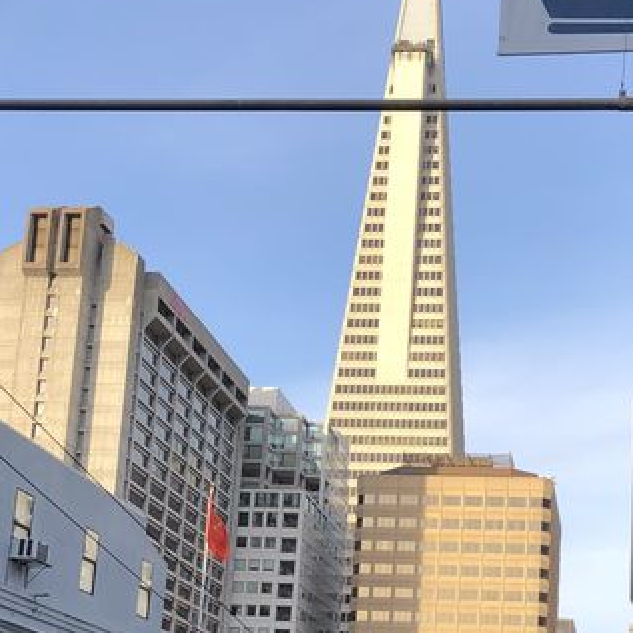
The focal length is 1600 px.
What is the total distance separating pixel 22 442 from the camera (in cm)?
3078

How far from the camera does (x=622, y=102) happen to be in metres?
7.81

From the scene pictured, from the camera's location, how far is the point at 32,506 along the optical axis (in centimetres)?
3066

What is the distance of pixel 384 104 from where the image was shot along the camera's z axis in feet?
27.6

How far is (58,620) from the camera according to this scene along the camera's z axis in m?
30.9

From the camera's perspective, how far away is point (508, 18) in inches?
320

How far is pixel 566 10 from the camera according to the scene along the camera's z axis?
812 cm

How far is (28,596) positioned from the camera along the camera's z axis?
2966cm
